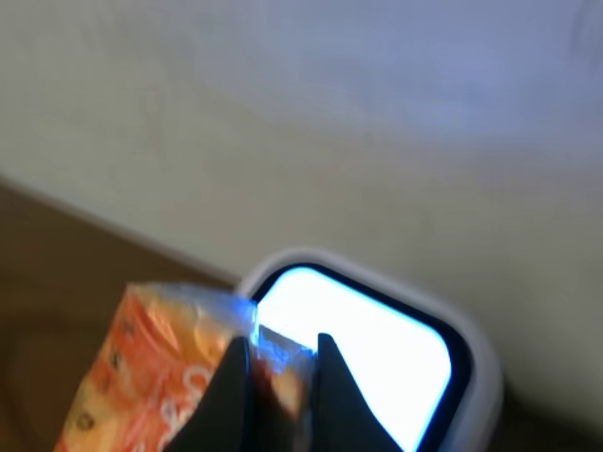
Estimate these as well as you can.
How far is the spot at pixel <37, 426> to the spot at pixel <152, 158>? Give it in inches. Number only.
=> 5.9
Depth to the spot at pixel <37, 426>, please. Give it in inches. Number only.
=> 7.4
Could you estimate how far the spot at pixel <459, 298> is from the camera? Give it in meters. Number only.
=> 0.187
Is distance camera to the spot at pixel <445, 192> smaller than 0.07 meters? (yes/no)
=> no
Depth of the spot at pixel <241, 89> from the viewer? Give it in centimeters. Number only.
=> 18.4
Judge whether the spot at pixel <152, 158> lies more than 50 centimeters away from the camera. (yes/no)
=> no
